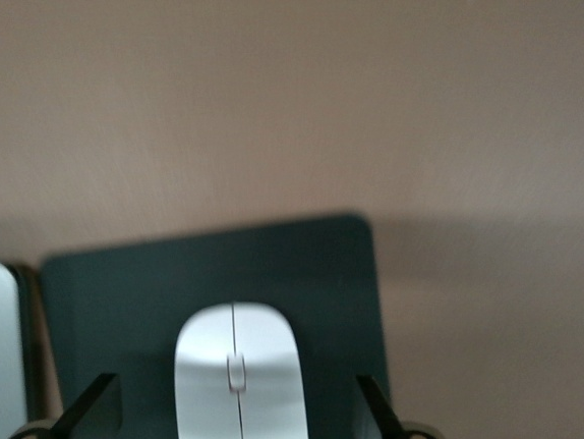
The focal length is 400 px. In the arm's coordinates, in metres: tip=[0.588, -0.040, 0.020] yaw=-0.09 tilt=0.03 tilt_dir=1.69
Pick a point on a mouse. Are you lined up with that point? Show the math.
Mouse: at (238, 398)
Where the gripper would land: (238, 389)
Error right in the image ≈ 0.000 m
Error up in the image ≈ -0.004 m
Image right, in the arm's axes = (cos(yaw), sin(yaw)) = (cos(-0.09), sin(-0.09)) = (0.996, -0.090)
Image up, in the arm's axes = (-sin(yaw), cos(yaw)) = (0.090, 0.996)
Move = error right · image right + error up · image up = 0.000 · (0.996, -0.090) + (-0.004) · (0.090, 0.996) = (0.000, -0.004) m
Goal = tip + move = (0.588, -0.040) + (0.000, -0.004) = (0.588, -0.044) m
Distance to move = √(0.000² + (-0.004)²) = 0.004 m
Lined up (within 0.02 m)? 0.004 < 0.02, so yes
